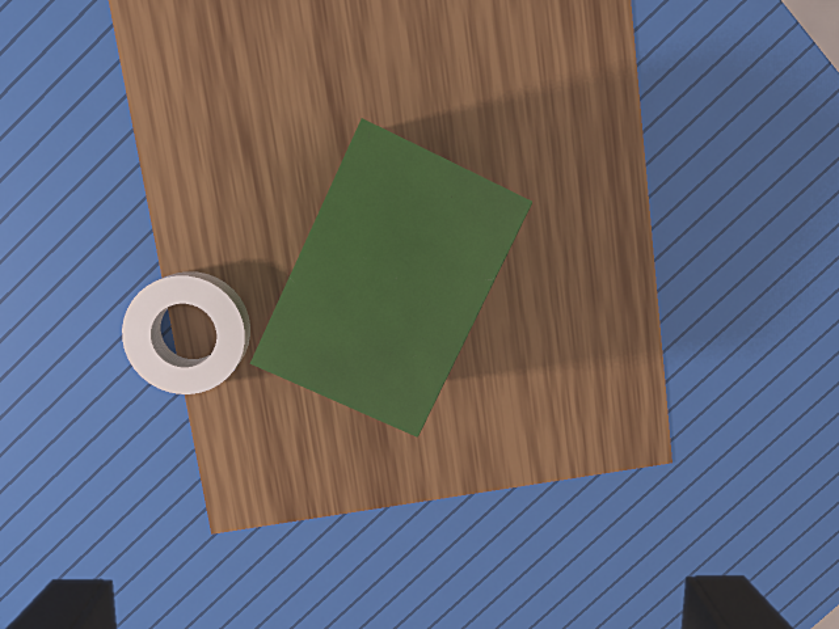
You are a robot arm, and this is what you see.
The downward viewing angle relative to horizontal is 80°.
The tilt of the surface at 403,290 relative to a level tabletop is 0°.
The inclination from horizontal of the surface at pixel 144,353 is 0°.
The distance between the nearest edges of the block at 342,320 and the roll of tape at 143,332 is 0.5 in.
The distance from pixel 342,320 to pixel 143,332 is 4.9 in.
